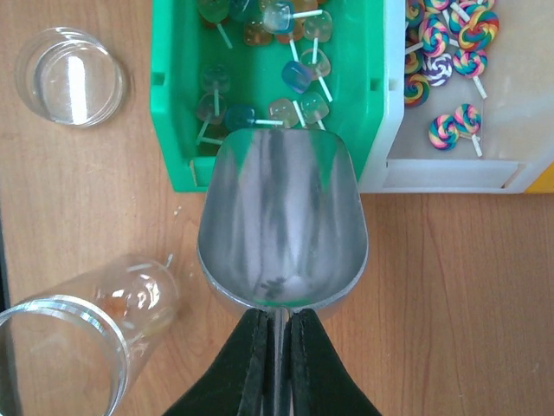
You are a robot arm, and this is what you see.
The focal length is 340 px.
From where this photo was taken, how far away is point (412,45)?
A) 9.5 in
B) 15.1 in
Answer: A
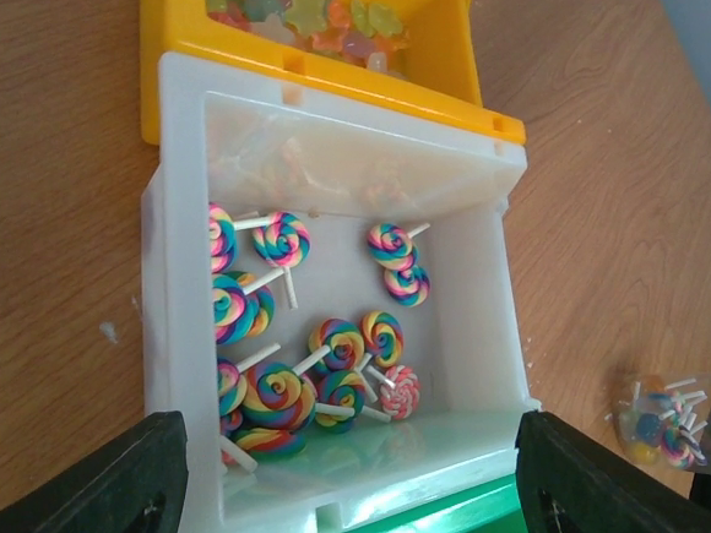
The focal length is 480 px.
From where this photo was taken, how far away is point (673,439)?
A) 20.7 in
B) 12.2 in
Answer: B
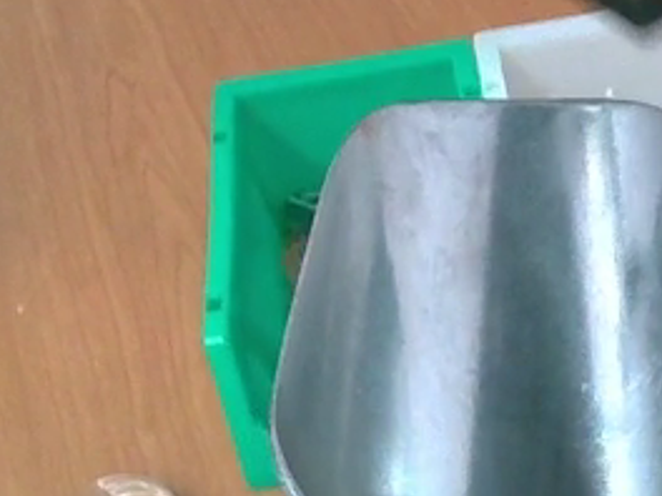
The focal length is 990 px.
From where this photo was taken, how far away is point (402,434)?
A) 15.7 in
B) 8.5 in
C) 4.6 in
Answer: C
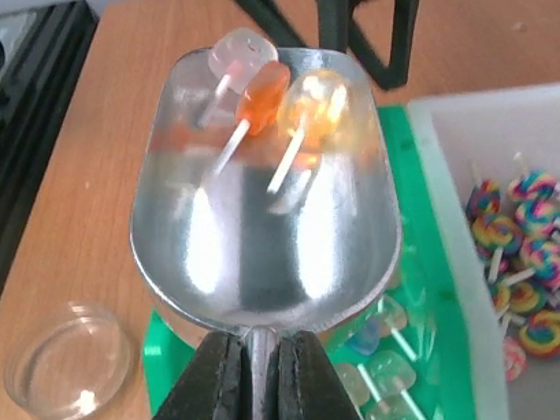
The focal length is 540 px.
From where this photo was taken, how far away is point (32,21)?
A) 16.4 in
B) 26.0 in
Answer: B
